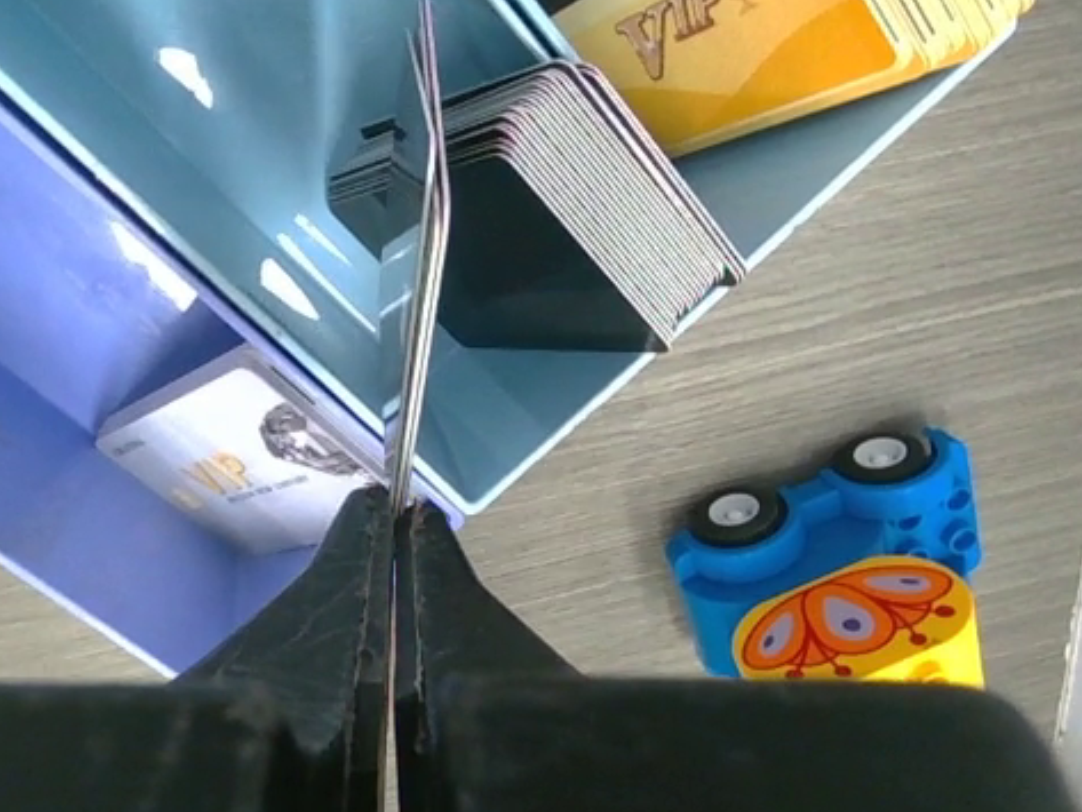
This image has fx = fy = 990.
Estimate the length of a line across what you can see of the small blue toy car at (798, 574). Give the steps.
Real size ≈ 9.6 cm
Edge pixels: (692, 615), (972, 509)
Size in the image = √((972 - 692)² + (615 - 509)²) = 299 px
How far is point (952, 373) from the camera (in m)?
0.309
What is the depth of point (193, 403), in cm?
22.5
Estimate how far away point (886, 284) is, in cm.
29.4
